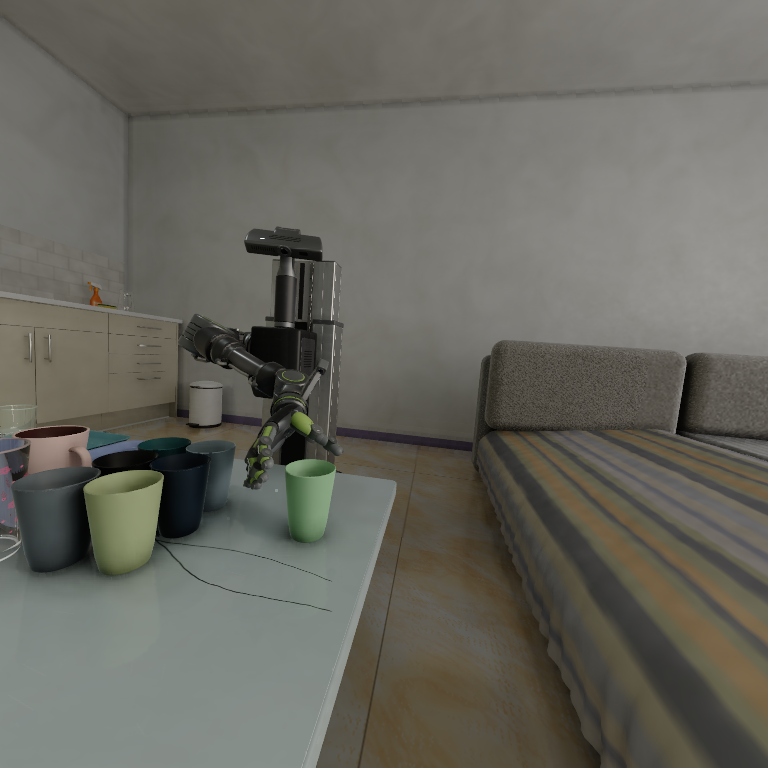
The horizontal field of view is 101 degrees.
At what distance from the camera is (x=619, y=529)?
0.731 meters

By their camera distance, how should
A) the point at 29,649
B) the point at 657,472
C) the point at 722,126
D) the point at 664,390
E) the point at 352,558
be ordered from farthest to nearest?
the point at 722,126
the point at 664,390
the point at 657,472
the point at 352,558
the point at 29,649

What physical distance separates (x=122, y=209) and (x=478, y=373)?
350.6 centimetres

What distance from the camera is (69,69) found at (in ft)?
7.764

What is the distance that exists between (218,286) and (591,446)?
302.5 cm

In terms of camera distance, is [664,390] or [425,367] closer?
[664,390]

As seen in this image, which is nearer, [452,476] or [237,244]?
[452,476]

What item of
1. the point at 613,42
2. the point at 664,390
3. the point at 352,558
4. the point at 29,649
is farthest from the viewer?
the point at 613,42

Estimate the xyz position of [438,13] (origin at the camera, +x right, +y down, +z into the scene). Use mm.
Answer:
(313, -2131, 1795)

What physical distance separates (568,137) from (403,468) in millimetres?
2655

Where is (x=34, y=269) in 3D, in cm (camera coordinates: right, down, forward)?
(-254.5, -83.4, 227.2)

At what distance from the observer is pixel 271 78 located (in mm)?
2312

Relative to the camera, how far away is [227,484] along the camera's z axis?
511mm

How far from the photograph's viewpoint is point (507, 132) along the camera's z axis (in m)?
2.336

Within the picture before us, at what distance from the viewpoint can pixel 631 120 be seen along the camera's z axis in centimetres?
220.3

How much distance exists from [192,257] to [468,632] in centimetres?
333.0

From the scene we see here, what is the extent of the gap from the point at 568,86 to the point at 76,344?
149.88 inches

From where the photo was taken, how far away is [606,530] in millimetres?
730

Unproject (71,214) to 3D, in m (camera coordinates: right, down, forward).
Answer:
(-2.471, -1.340, 2.467)

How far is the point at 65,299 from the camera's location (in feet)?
8.123

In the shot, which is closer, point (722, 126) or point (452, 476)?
point (452, 476)

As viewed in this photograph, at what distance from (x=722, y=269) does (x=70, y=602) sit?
3.423 meters

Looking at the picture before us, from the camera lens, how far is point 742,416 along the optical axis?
4.995 feet
